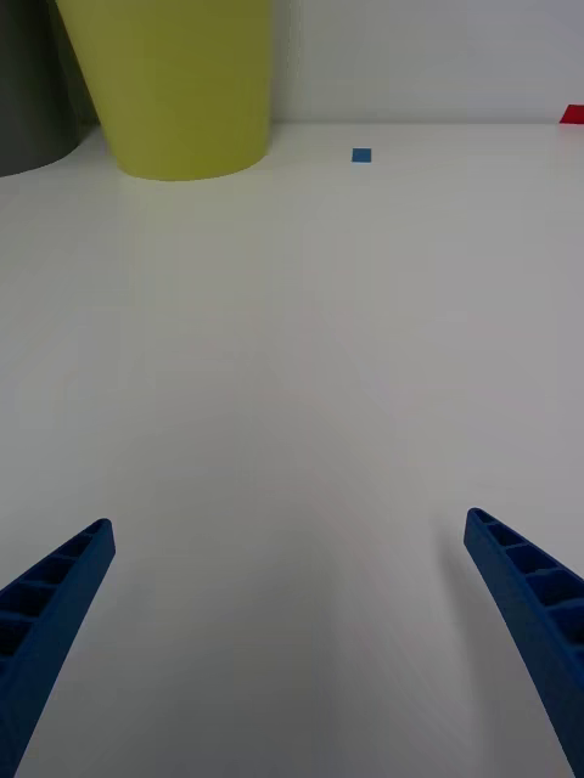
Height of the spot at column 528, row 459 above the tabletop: 0 inches
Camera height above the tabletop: 7 inches
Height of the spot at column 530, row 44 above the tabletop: 3 inches
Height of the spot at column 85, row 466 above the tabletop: 0 inches
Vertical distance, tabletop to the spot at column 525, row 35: 3 inches
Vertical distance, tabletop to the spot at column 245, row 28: 4 inches
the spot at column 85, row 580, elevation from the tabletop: 2 inches
